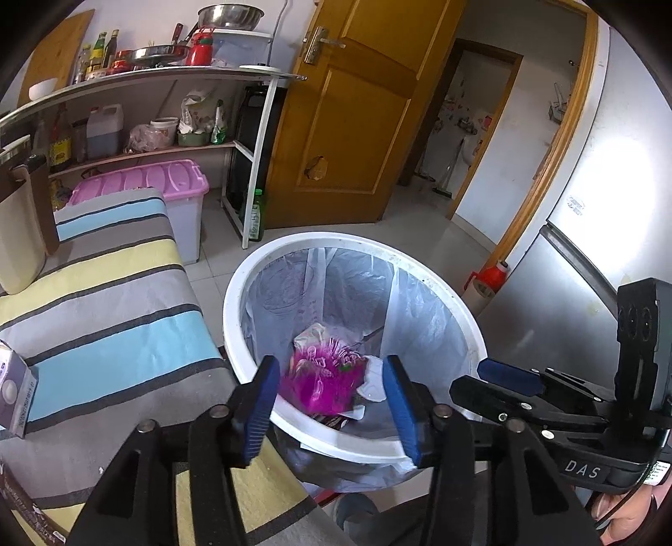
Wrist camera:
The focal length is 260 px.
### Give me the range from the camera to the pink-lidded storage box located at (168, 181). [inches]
Around 27 in.

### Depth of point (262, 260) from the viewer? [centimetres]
Its depth is about 23 cm.

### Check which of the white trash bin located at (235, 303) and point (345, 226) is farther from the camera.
Looks like point (345, 226).

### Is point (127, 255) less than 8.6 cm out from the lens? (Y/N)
N

